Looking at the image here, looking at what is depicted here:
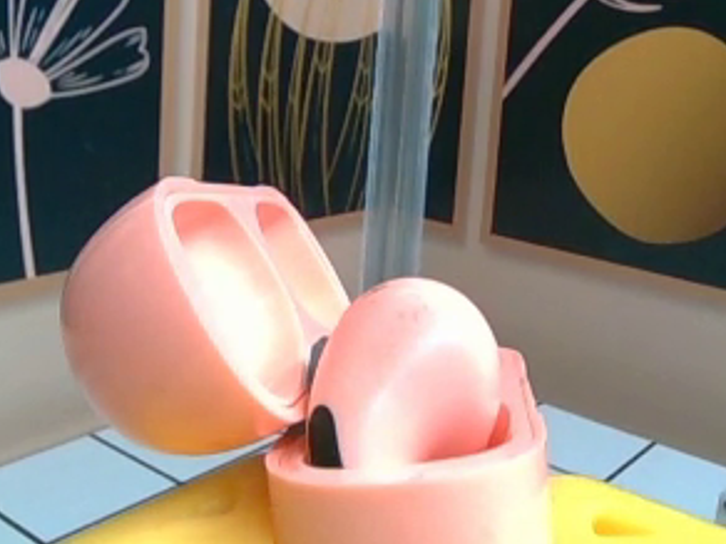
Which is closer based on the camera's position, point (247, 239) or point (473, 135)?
point (247, 239)

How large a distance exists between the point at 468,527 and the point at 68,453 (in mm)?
667

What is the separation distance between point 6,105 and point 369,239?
40.9 centimetres

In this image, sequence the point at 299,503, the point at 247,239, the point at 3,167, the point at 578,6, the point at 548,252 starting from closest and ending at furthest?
the point at 299,503
the point at 247,239
the point at 3,167
the point at 578,6
the point at 548,252

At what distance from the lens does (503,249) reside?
35.86 inches

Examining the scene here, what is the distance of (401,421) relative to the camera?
0.236ft

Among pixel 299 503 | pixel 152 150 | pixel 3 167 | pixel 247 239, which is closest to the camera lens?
pixel 299 503

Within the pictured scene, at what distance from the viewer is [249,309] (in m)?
0.088

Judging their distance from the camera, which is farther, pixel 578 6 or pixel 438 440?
pixel 578 6

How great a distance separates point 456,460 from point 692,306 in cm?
78.0

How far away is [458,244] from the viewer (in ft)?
3.093

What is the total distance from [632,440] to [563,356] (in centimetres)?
14.0

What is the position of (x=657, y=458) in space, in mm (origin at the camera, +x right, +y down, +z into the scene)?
(218, 136, 732)

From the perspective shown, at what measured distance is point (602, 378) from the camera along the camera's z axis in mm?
867

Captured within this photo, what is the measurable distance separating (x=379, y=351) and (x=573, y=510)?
0.073 feet

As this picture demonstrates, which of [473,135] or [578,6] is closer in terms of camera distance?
[578,6]

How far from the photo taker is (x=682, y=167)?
786 millimetres

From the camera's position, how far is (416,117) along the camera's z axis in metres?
0.928

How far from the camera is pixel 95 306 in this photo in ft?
0.253

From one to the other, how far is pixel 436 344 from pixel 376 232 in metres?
0.892

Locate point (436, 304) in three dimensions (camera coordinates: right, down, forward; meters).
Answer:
(0.006, 0.002, 0.076)

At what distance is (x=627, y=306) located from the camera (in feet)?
2.756

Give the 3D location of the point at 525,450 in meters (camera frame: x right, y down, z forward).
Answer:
(0.011, 0.012, 0.069)
